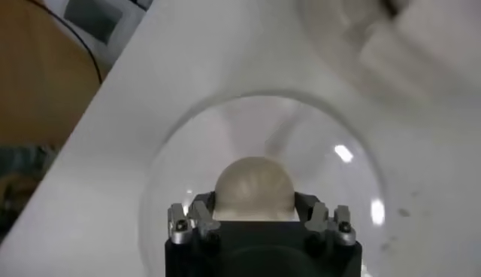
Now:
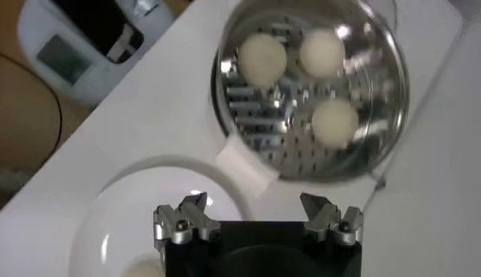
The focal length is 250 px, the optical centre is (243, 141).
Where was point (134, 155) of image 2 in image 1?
[204, 87]
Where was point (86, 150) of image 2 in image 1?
[137, 87]
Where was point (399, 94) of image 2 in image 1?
out of view
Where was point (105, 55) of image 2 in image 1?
[135, 2]
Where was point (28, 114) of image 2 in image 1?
[69, 89]
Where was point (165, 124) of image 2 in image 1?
[240, 37]
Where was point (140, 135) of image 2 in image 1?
[207, 57]
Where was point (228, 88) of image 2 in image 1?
out of view
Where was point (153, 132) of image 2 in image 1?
[225, 50]
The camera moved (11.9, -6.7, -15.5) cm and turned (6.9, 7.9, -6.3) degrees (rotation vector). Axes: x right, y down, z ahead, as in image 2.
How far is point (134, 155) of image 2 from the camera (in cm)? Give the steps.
Same point in image 1: (204, 87)
Lens distortion: small
Corrected for the turn = (204, 87) rotated by (-6.9, -7.9, 6.3) degrees = (174, 111)
Parallax in y = 111 - 155 = -44 px
Pixels from centre = 111 - 141 = -30 px
Depth = (focal length * move down - pixels from centre * move ahead) / parallax = (250 * (-6.7) - (-30) * (-15.5)) / (-44) = (-1675 - 465) / (-44) = -2140 / (-44) = 48.6 cm
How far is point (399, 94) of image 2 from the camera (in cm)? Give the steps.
Same point in image 1: out of view, so can't triangulate
Depth ≈ 37.6 cm
